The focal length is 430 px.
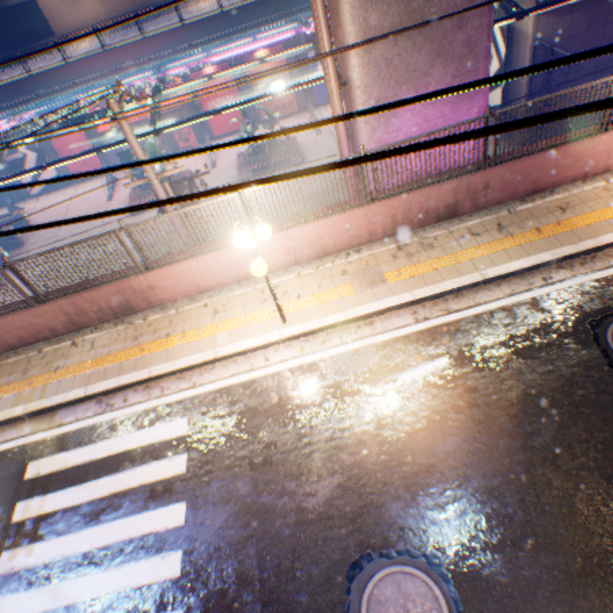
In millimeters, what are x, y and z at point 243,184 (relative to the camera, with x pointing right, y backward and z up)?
(-326, -2233, 637)

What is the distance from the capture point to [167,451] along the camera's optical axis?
7751 millimetres

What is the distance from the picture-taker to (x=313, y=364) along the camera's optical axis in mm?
8291

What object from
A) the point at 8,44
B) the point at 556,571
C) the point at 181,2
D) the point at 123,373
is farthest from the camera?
the point at 8,44

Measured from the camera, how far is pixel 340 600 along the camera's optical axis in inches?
225

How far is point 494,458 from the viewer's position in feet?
21.1

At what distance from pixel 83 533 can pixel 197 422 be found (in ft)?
7.93

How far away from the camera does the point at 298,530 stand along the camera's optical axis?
6387 millimetres

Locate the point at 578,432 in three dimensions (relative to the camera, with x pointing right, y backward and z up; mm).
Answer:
(3928, -6411, -1819)

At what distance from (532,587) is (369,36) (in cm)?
931

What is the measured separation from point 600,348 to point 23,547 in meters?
9.96

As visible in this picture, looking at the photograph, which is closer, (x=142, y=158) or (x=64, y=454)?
(x=64, y=454)

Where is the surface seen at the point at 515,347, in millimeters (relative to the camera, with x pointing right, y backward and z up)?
(3598, -7567, -691)

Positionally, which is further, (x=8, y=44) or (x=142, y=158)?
(x=8, y=44)

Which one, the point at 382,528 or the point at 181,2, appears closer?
the point at 181,2

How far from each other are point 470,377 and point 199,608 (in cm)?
531

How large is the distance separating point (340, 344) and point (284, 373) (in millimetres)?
1207

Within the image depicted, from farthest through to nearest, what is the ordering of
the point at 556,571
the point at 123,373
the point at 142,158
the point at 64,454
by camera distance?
1. the point at 142,158
2. the point at 123,373
3. the point at 64,454
4. the point at 556,571

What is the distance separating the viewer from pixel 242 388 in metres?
8.31

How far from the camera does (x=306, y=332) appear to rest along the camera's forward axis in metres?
8.66

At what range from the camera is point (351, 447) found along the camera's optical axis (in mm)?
7033

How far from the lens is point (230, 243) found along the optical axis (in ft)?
30.2

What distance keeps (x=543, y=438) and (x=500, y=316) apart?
2.37 m
